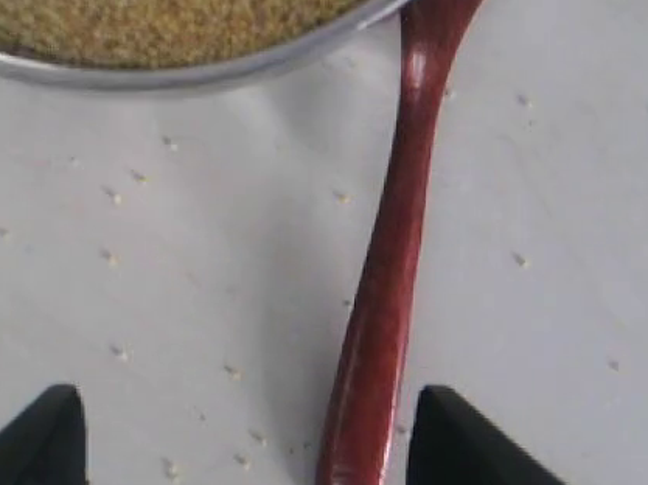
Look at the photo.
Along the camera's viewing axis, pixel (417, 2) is 0.165 meters out.
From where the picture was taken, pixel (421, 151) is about 0.175 meters away.
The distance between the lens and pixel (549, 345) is 0.182 meters.
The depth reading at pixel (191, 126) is 0.171 meters.
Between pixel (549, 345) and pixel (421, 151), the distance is 0.053 meters.
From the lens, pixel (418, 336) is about 0.179 meters away.
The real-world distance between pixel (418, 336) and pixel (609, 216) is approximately 0.051 meters.
